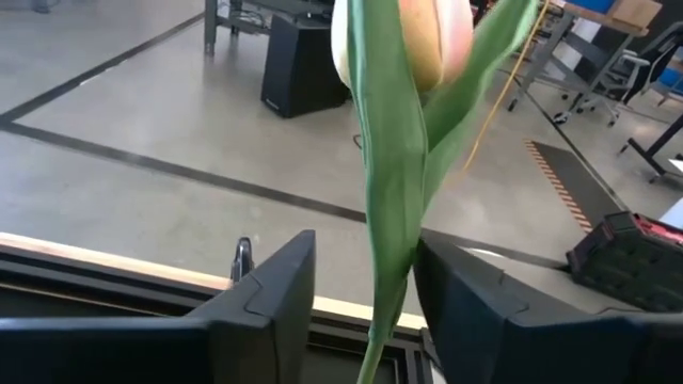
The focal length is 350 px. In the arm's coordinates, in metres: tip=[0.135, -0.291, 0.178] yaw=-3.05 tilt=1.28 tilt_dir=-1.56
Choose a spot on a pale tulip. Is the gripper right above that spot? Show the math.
Pale tulip: at (428, 43)
Where the gripper would land: (372, 247)
Offset right in the picture ≈ -0.006 m (measured parallel to the ground, though from here the point appears right of the landing spot)
Offset up in the picture ≈ 0.007 m
Picture right, in the arm's axes = (cos(yaw), sin(yaw)) = (cos(-3.05), sin(-3.05)) = (-0.996, -0.091)
Picture up, in the arm's axes = (-sin(yaw), cos(yaw)) = (0.091, -0.996)
Move = offset right * picture right + offset up * picture up = -0.006 * (-0.996, -0.091) + 0.007 * (0.091, -0.996) = (0.007, -0.006) m
Goal = tip + move = (0.135, -0.291) + (0.007, -0.006) = (0.142, -0.297) m
Length of the move = sqrt(0.007^2 + (-0.006)^2) = 0.009 m
Lined up (within 0.02 m)? 0.009 < 0.02, so yes
